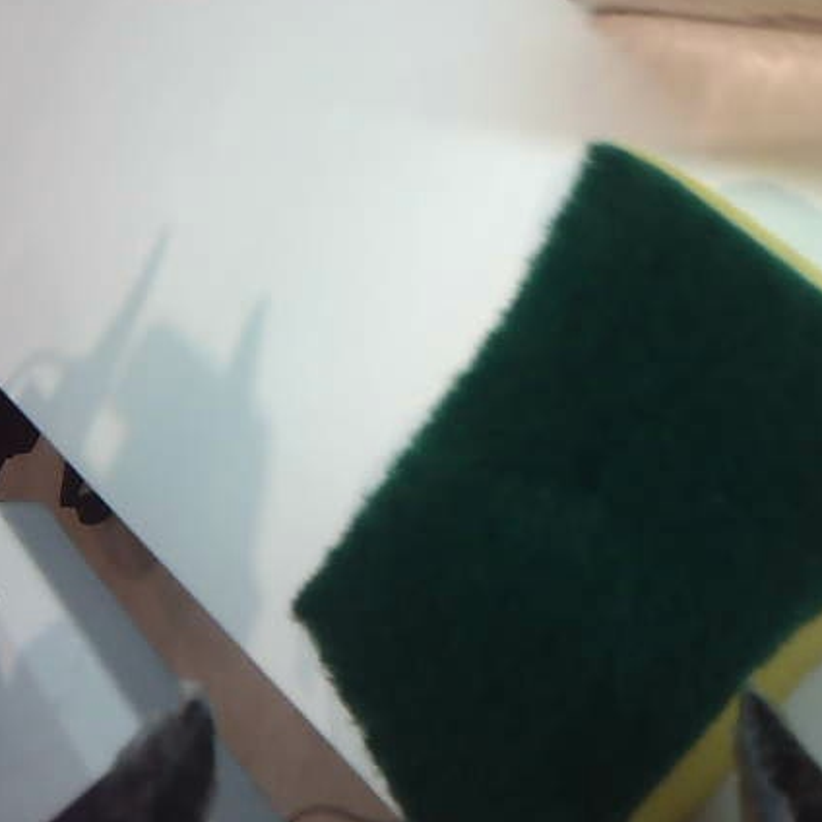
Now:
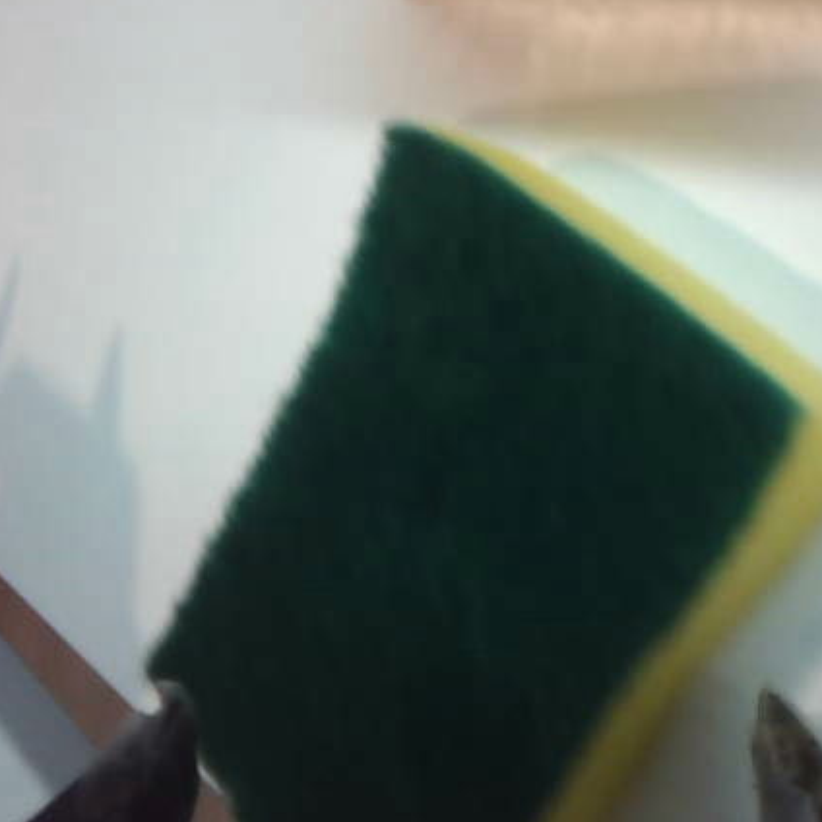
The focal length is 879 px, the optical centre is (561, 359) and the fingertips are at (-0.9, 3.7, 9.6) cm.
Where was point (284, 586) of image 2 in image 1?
[443, 543]
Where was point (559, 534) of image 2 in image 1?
[721, 521]
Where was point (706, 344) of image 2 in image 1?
out of view
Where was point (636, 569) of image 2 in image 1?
[792, 558]
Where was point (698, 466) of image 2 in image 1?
out of view
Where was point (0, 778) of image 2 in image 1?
[96, 709]
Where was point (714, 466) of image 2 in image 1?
out of view
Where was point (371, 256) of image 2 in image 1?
[557, 256]
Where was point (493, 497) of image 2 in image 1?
[660, 483]
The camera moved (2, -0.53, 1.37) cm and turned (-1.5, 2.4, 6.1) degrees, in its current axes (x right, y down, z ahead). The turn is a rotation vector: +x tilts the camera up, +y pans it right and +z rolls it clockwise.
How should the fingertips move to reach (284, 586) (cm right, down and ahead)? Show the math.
In image 1: (443, 543)
Lens distortion: small
Corrected for the turn = (443, 543) rotated by (1.5, -2.4, -6.1) degrees = (425, 534)
Disparity in x = 425 - 284 = 141 px
Pixels from centre = 425 - 561 = -136 px
Depth = (focal length * move right - pixels from centre * move ahead) / disparity = (879 * 2 - (-136) * 1.37) / 141 = (1758 - (-186.32)) / 141 = 1944.32 / 141 = 13.8 cm
Right of the camera = (x - centre x) * depth / focal length = (284 - 561) * 13.8 / 879 = -4.3 cm
Down from the camera = (y - centre y) * depth / focal length = (586 - 359) * 13.8 / 879 = 3.6 cm
From the fingertips = (right, down, depth) - fingertips = (-4.3, 3.6, 13.8) - (-0.9, 3.7, 9.6) = (-3.4, -0.1, 4.2) cm
Would the fingertips close on that exact spot? no
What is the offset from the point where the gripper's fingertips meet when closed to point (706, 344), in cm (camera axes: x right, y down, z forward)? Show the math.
In image 1: out of view, so can't triangulate
Depth by eye: about 9.2 cm
Right of the camera = (x - centre x) * depth / focal length = (706 - 561) * 9.2 / 879 = 1.5 cm
Down from the camera = (y - centre y) * depth / focal length = (344 - 359) * 9.2 / 879 = -0.2 cm
From the fingertips = (right, down, depth) - fingertips = (1.5, -0.2, 9.2) - (-0.9, 3.7, 9.6) = (2.4, -3.9, -0.4) cm
Would the fingertips close on that exact spot? no
